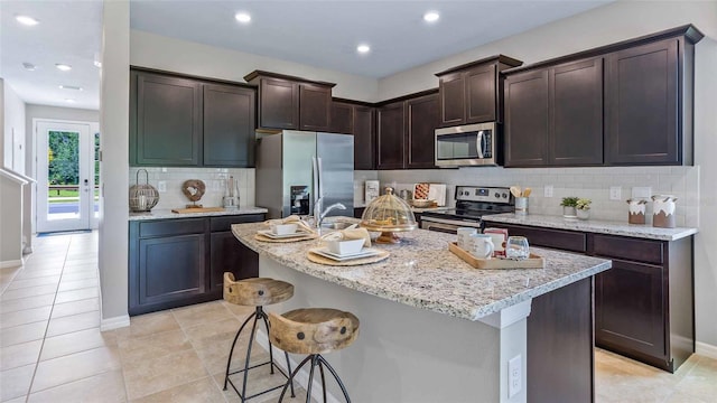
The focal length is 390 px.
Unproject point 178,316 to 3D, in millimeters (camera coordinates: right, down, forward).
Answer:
(-1615, 1031, 3484)

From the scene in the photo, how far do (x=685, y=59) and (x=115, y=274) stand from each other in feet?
14.9

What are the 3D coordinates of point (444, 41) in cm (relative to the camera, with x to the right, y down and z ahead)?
(93, -173, 421)

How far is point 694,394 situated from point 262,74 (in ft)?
14.4

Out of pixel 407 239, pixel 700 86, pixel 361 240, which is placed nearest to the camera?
pixel 361 240

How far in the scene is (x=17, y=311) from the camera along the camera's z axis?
356 centimetres

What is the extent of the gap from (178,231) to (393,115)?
9.86 ft

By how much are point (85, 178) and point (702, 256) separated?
10060mm

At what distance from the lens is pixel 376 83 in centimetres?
581

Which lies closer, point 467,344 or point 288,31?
point 467,344

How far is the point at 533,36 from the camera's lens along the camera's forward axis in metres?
3.82

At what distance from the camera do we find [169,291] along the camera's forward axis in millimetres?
3613

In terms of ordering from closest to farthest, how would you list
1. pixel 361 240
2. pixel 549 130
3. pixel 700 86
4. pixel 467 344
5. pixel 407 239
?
pixel 467 344 → pixel 361 240 → pixel 407 239 → pixel 700 86 → pixel 549 130

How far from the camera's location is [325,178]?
4305mm

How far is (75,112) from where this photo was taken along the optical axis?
815cm

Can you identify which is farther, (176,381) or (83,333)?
(83,333)

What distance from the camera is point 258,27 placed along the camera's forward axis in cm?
381

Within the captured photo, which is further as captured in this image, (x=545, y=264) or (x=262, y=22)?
(x=262, y=22)

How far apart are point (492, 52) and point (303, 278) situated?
333cm

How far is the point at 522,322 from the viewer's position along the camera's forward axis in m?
1.31

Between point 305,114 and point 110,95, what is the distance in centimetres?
200

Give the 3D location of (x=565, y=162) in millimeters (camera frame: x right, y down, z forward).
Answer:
(1753, -328, 3289)

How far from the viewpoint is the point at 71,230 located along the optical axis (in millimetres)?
8250
